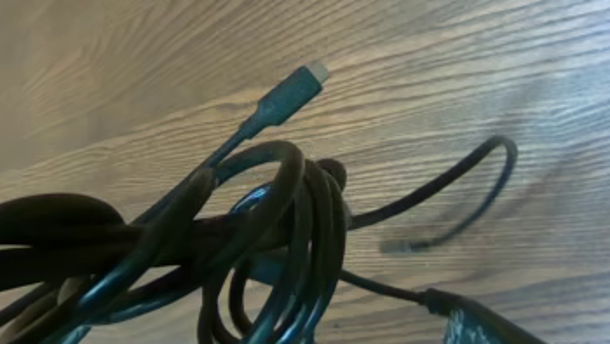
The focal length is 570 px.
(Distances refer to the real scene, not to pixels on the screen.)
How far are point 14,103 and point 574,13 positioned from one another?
703mm

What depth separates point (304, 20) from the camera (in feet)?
1.51

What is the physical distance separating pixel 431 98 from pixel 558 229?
0.364 ft

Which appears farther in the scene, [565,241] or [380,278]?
[380,278]

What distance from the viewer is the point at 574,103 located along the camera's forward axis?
1.166 ft

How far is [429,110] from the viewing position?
1.328ft

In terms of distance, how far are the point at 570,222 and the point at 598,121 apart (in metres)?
0.06

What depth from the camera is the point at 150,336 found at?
585 mm

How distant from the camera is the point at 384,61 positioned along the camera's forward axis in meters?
0.42

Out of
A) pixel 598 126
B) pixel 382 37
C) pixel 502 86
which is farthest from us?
pixel 382 37

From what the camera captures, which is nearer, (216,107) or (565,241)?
(565,241)

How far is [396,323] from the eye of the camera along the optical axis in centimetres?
42.5

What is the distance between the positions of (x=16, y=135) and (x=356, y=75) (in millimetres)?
551

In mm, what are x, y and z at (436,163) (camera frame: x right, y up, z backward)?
(87, 7, -404)

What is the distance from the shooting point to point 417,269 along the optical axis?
0.41 meters

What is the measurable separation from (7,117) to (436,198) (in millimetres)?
642

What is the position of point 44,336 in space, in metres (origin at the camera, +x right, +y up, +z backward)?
(-0.043, -0.027, -0.091)

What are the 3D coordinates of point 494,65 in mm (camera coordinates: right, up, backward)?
(119, 69, -379)

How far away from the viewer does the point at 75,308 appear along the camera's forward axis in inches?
3.56

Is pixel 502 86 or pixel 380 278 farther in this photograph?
pixel 380 278

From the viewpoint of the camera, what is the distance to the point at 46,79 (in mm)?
703

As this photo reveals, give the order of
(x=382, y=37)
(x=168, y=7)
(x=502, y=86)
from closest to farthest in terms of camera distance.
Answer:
1. (x=502, y=86)
2. (x=382, y=37)
3. (x=168, y=7)

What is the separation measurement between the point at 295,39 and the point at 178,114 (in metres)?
0.15
